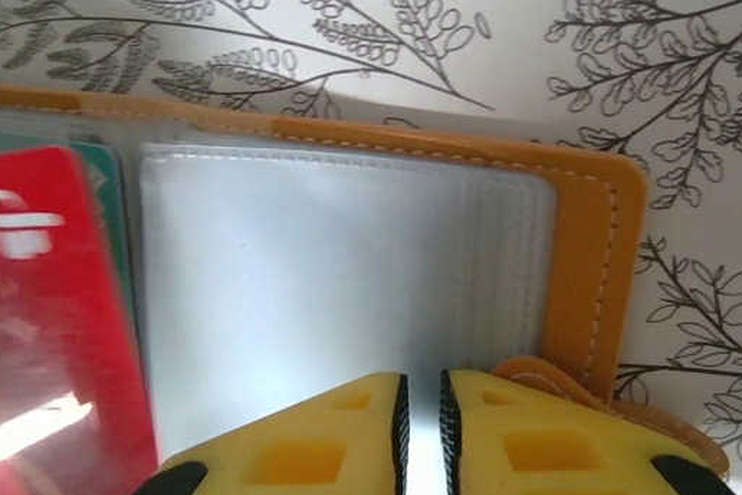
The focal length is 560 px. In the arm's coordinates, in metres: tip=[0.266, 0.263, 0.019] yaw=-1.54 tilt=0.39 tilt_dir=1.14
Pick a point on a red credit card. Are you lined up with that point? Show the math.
Red credit card: pixel (56, 448)
Where the gripper would land: (428, 393)
Error right in the picture ≈ -0.057 m
Error up in the picture ≈ -0.007 m
Picture right, in the arm's axes = (cos(yaw), sin(yaw)) = (cos(-1.54), sin(-1.54)) = (0.031, -1.000)
Picture up, in the arm's axes = (-sin(yaw), cos(yaw)) = (1.000, 0.031)
Move = error right · picture right + error up · picture up = -0.057 · (0.031, -1.000) + (-0.007) · (1.000, 0.031) = (-0.009, 0.057) m
New position = tip + move = (0.266, 0.263) + (-0.009, 0.057) = (0.257, 0.320) m
Length of the move = √((-0.009)² + 0.057²) = 0.058 m
Lined up (within 0.02 m)? 0.058 ≥ 0.02, so no
